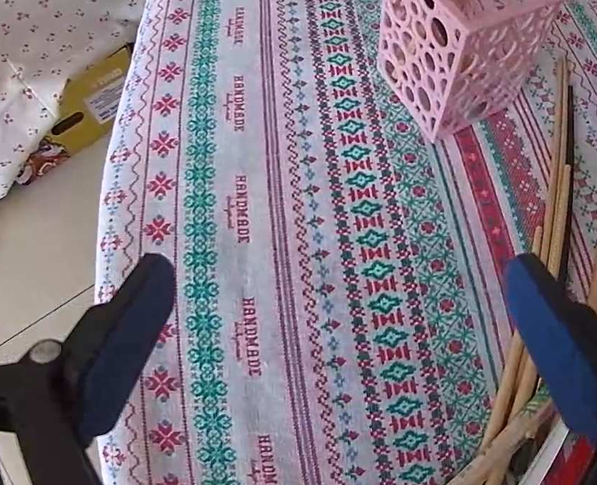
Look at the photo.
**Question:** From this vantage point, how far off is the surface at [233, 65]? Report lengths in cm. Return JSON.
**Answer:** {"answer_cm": 27}

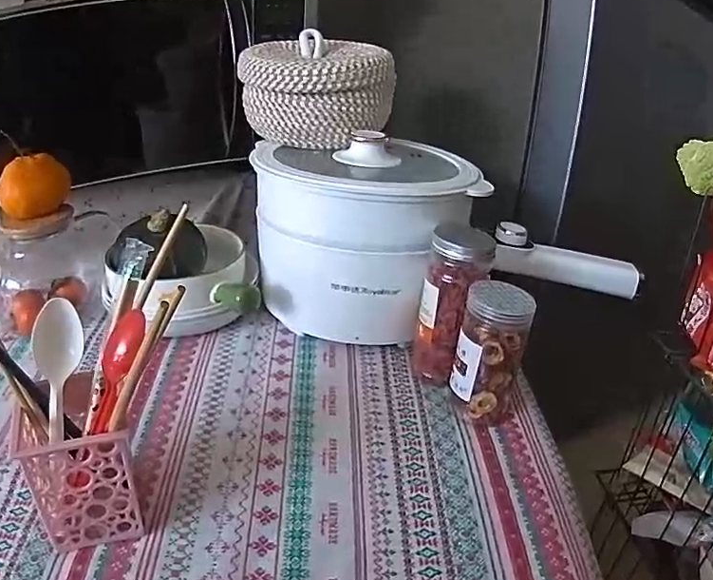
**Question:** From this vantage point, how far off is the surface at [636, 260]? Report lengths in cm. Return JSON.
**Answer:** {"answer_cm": 84}

